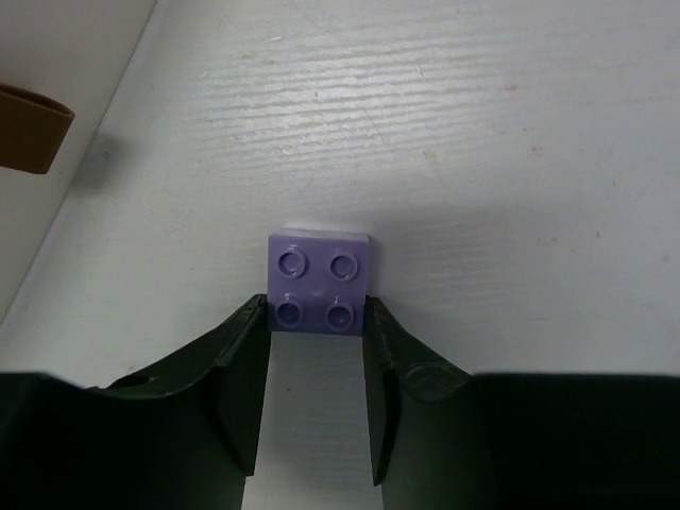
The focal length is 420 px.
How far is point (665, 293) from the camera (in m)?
0.14
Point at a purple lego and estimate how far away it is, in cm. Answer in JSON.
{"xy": [317, 273], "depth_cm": 13.4}
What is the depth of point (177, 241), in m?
0.15
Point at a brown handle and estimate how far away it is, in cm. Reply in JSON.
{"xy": [34, 121], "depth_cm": 11.0}
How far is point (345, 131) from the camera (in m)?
0.14
